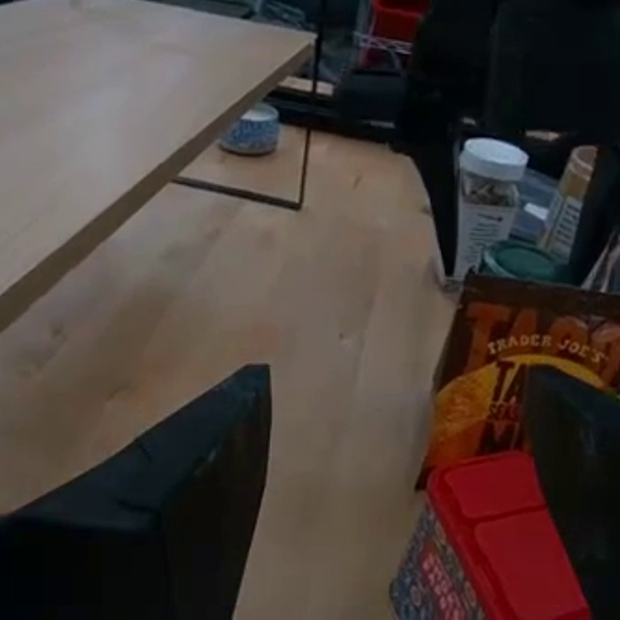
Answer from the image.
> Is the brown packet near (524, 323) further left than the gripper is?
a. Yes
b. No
b
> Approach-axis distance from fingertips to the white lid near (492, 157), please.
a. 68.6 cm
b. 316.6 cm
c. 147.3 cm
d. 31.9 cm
d
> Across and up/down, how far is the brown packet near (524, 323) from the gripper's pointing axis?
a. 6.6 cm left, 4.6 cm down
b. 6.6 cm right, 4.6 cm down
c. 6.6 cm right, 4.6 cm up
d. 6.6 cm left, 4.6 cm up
b
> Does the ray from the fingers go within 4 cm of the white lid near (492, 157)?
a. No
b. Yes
a
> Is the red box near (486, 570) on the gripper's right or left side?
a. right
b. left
a
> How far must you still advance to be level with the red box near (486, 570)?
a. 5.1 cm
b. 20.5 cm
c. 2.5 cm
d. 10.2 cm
a
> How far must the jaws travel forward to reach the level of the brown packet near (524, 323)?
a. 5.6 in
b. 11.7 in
a
